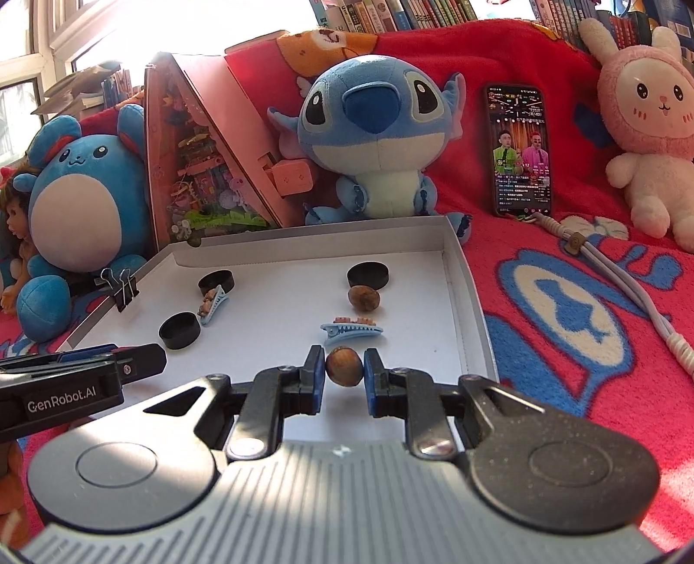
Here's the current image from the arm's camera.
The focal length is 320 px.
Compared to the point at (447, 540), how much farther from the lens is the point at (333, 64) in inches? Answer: 11.1
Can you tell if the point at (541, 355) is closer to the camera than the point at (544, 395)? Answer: nope
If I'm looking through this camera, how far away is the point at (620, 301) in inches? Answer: 7.1
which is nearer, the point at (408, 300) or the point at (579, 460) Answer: point at (579, 460)
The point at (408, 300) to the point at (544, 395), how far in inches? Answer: 4.7
